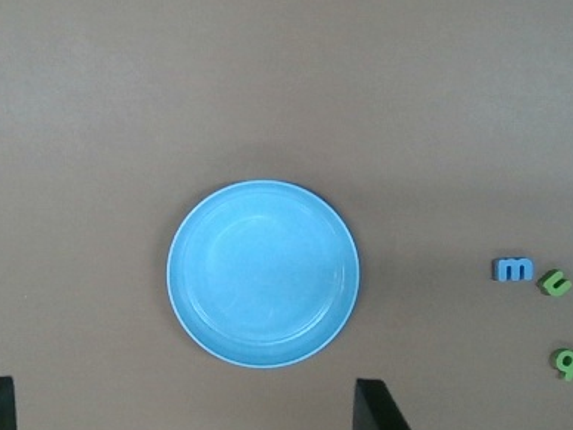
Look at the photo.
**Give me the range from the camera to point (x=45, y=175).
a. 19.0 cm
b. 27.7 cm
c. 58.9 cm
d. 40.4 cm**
c.

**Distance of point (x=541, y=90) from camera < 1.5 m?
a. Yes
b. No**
a.

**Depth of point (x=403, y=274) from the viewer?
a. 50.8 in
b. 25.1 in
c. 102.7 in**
b.

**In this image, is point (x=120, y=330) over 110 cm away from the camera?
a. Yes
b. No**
b.

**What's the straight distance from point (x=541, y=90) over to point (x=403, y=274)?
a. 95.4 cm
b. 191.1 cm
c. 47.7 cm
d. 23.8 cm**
d.

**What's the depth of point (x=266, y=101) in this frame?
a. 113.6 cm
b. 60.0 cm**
b.

